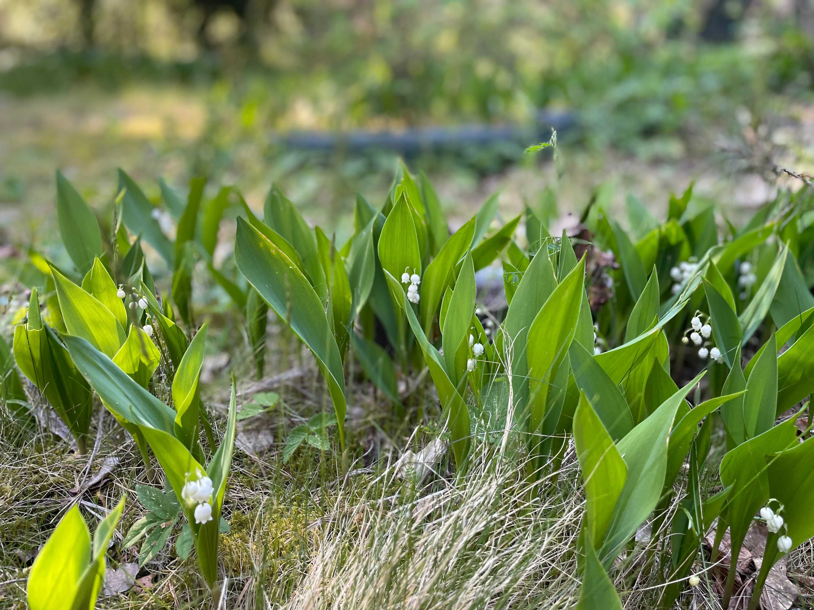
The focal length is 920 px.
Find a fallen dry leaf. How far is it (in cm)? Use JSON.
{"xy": [421, 461], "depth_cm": 60.7}
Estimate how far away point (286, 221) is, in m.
0.696
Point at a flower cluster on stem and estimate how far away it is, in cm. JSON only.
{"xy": [198, 497], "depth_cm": 48.6}
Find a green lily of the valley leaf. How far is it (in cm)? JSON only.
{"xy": [293, 307], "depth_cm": 58.4}
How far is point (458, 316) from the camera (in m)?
0.569
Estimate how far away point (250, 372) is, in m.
0.758
